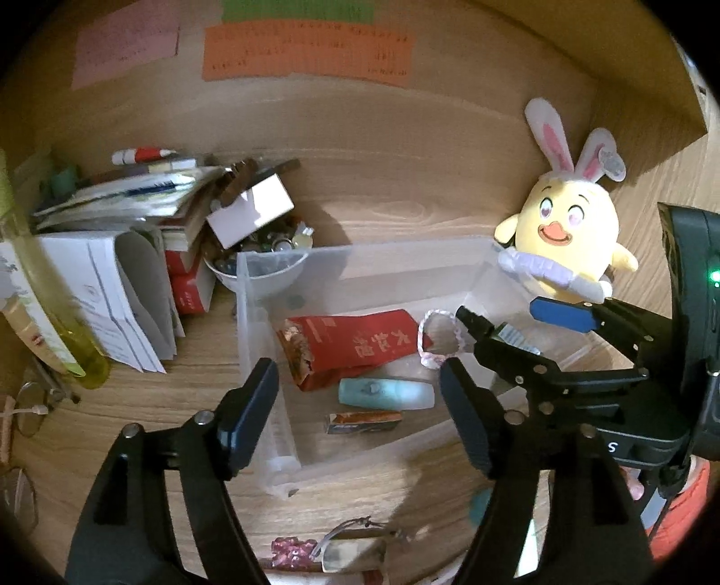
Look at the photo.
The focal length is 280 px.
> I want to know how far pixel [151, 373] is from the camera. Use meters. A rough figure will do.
Roughly 0.18 meters from the viewpoint.
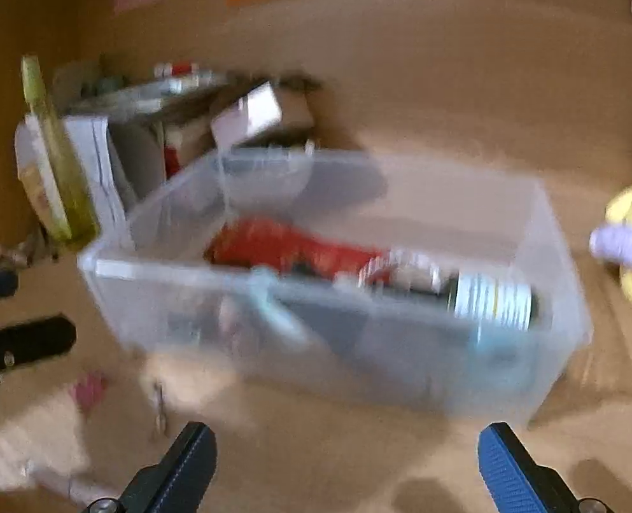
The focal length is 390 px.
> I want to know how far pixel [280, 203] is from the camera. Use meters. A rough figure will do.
Roughly 0.33 meters from the viewpoint.
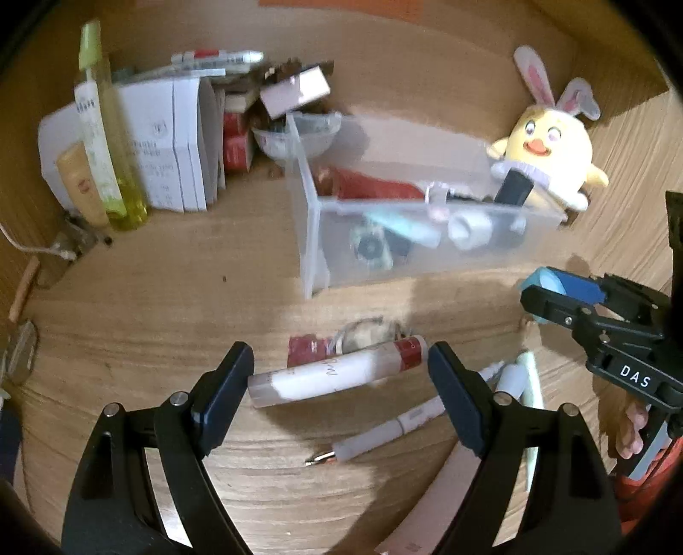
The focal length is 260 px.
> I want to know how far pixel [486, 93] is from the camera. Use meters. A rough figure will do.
Roughly 0.30 meters from the viewpoint.
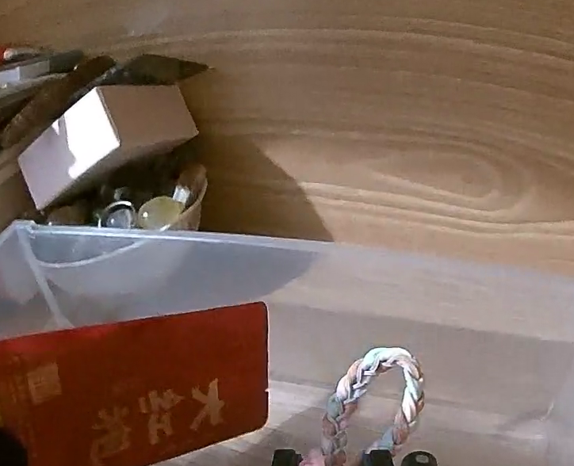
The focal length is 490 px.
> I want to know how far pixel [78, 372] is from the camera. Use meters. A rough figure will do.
Roughly 0.13 meters from the viewpoint.
